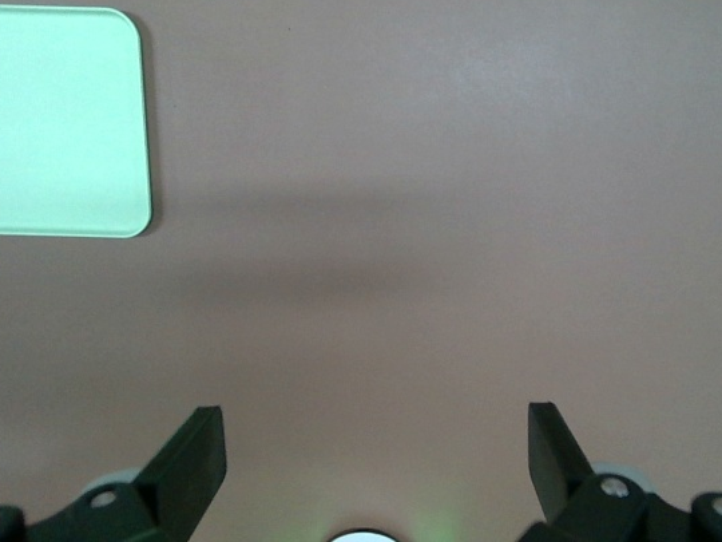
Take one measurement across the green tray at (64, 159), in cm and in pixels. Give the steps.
Real span ≈ 26.8 cm
Edges: (65, 8), (65, 234)
Span in pixels = 234 - 8 = 226 px
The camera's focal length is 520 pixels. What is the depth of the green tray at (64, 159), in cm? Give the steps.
Depth = focal length × real span / span in pixels = 520 × 26.8 / 226 = 61.7 cm
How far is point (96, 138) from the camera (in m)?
0.614
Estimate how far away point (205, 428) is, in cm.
13.5
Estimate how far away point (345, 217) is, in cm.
62.8
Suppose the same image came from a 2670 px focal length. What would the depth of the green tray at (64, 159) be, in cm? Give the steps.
Depth = focal length × real span / span in pixels = 2670 × 26.8 / 226 = 316.6 cm
